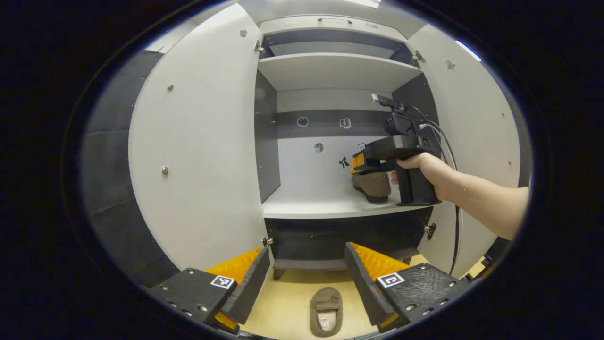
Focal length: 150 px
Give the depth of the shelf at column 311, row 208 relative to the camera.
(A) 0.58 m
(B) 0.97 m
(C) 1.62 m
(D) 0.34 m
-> (D) 0.34 m
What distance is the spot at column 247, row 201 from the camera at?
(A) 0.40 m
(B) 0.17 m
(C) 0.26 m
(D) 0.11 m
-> (C) 0.26 m
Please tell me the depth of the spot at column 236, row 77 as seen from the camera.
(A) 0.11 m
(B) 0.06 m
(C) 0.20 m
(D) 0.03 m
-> (C) 0.20 m
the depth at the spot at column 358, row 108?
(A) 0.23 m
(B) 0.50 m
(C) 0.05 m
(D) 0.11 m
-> (B) 0.50 m
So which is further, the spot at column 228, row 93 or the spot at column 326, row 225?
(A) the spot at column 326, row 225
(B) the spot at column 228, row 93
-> (A) the spot at column 326, row 225
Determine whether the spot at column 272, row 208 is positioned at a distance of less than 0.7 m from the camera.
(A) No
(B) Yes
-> (B) Yes
